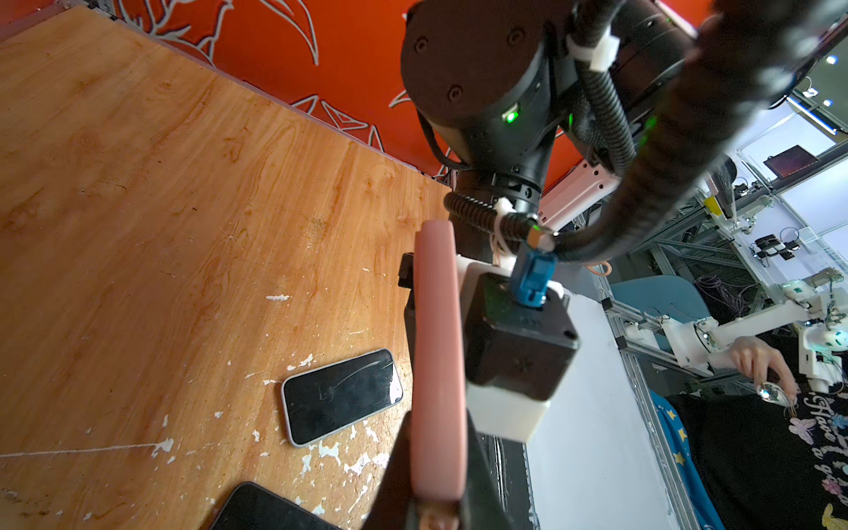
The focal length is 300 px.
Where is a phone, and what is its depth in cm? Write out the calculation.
Position in the image: (331, 396)
Edges: (285, 415), (399, 379)
Size in the image = √((399 − 285)² + (415 − 379)²) = 120 px
True size ≈ 15.1 cm
Distance = focal length × true size / size in the image = 300 × 15.1 / 120 = 37.8 cm
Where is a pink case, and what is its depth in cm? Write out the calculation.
Position in the image: (440, 424)
Edges: (414, 361), (463, 361)
Size in the image = 463 − 414 = 49 px
True size ≈ 1.1 cm
Distance = focal length × true size / size in the image = 300 × 1.1 / 49 = 6.7 cm
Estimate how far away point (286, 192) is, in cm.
49.6
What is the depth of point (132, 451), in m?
0.27
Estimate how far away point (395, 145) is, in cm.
74.9
